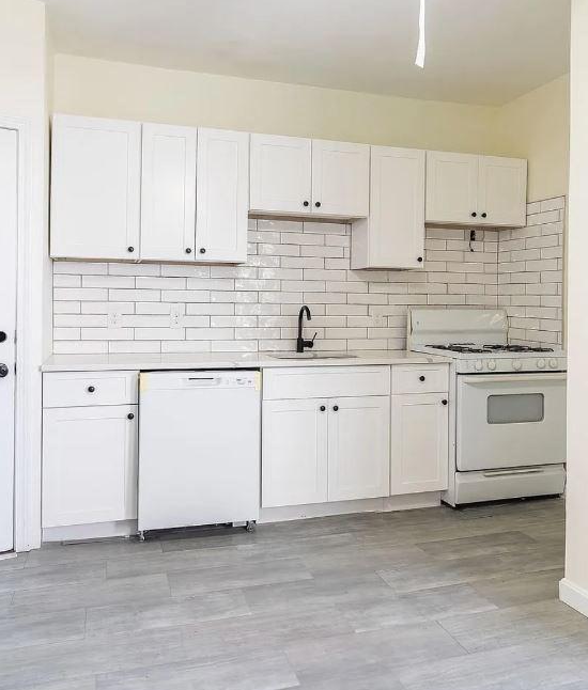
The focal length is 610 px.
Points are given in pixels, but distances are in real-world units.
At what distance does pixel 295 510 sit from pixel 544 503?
1591mm

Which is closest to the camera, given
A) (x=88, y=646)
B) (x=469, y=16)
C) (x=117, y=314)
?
(x=88, y=646)

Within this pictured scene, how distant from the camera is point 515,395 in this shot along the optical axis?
12.5ft

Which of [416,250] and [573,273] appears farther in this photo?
[416,250]

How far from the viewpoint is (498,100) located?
437 cm

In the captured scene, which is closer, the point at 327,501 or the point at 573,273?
the point at 573,273

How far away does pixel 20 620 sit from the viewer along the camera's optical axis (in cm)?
237

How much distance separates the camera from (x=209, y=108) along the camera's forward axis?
3.87 meters

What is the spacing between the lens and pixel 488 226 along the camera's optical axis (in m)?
4.36

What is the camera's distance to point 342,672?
2048 mm

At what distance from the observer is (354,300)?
4.19m

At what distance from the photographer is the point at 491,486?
3771 mm

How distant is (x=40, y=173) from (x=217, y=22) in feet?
4.00

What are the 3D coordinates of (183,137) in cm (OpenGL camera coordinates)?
(-63, 119, -347)

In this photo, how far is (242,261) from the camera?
11.9ft

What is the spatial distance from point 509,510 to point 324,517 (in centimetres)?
114

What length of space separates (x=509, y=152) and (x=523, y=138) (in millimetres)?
154

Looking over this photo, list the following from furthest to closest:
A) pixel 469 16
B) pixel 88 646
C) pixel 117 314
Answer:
pixel 117 314 > pixel 469 16 > pixel 88 646

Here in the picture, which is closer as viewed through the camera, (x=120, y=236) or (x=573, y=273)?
(x=573, y=273)

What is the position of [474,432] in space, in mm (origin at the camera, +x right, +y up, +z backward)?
(1092, -527, -3724)

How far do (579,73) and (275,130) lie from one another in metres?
2.04

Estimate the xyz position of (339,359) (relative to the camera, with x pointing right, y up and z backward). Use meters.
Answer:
(0.26, -0.08, -3.54)

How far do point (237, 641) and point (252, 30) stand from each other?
2960 millimetres
